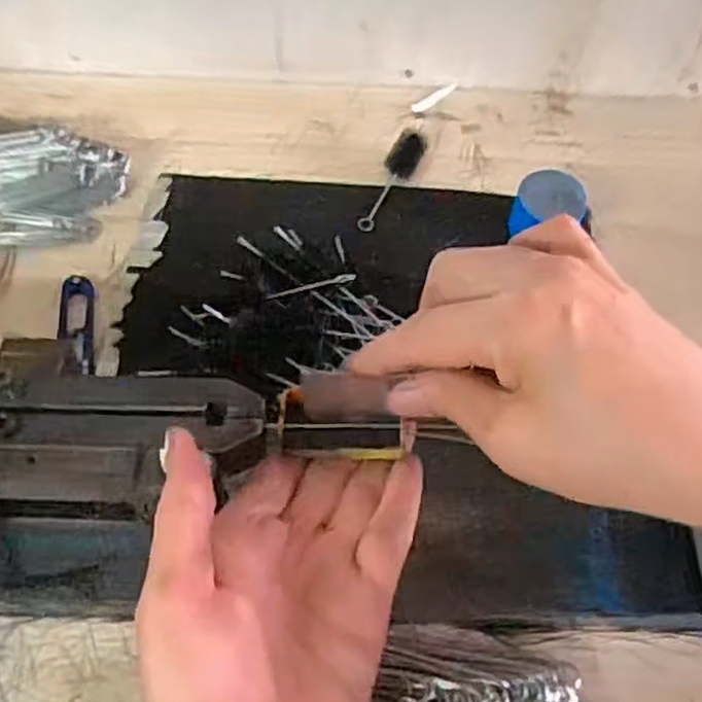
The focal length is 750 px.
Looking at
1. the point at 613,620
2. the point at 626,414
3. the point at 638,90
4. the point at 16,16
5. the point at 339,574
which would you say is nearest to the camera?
the point at 626,414

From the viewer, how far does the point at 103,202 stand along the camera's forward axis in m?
0.553

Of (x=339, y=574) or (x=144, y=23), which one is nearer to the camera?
(x=339, y=574)

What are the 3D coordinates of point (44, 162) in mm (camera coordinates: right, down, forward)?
(-221, -136, 542)

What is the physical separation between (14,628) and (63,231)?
0.901 ft

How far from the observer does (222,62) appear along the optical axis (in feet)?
2.065

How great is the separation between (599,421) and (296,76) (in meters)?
0.489

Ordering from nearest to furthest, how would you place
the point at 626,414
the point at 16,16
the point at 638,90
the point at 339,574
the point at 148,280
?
1. the point at 626,414
2. the point at 339,574
3. the point at 148,280
4. the point at 16,16
5. the point at 638,90

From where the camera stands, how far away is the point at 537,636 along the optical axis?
0.424 metres

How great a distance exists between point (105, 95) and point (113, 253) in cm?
16.8

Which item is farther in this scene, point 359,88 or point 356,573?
point 359,88

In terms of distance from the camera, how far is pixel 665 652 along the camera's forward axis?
1.347 feet

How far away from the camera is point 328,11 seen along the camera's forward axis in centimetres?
59.6

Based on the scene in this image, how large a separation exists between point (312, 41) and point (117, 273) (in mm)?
249

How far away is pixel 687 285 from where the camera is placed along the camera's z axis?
21.87 inches

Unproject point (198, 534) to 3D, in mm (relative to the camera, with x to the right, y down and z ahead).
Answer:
(-50, 60, 244)

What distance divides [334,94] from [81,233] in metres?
0.236

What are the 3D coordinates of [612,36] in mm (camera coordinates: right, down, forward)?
(211, -254, 606)

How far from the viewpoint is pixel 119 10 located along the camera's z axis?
0.594 m

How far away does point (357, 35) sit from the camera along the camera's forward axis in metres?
0.607

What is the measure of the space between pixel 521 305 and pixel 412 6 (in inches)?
18.42

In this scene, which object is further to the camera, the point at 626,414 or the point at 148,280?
the point at 148,280

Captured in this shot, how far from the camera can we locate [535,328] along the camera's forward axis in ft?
0.731
